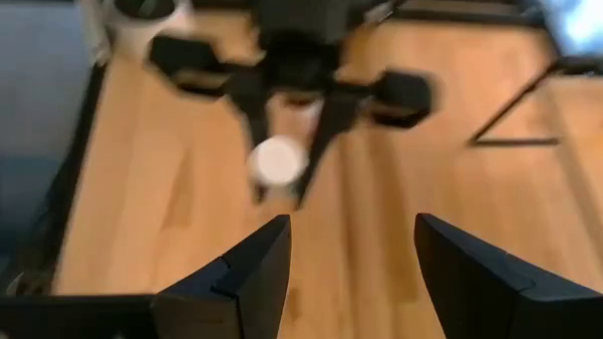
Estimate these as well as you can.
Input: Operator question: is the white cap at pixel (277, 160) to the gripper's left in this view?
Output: yep
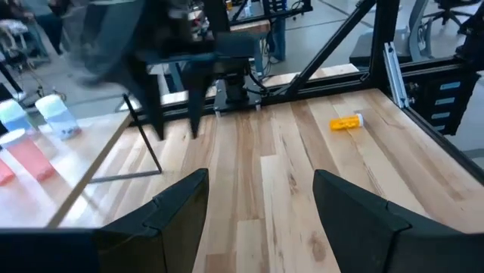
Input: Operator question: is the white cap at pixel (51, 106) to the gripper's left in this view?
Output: yep
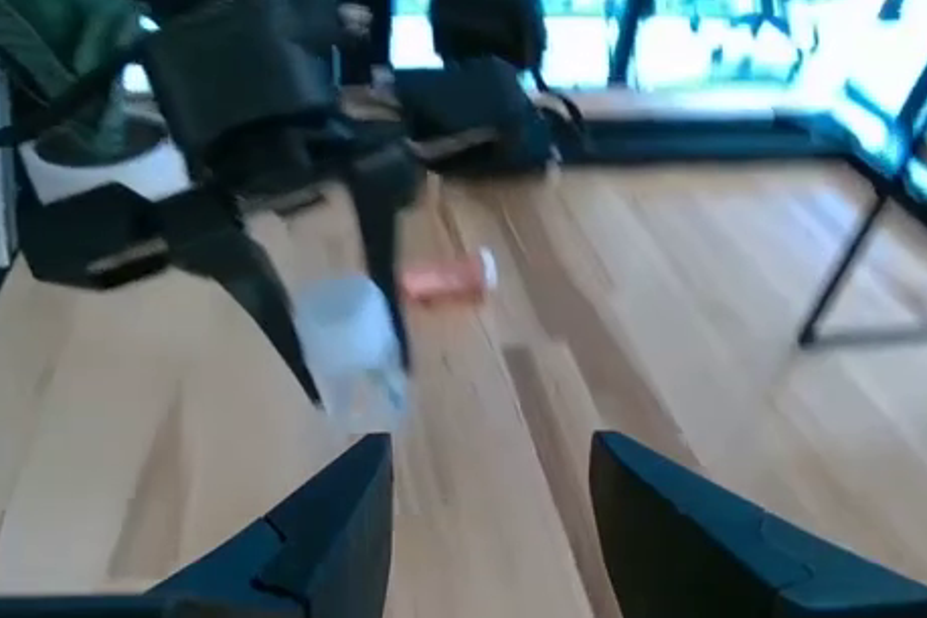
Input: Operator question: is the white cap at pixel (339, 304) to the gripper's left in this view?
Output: yep
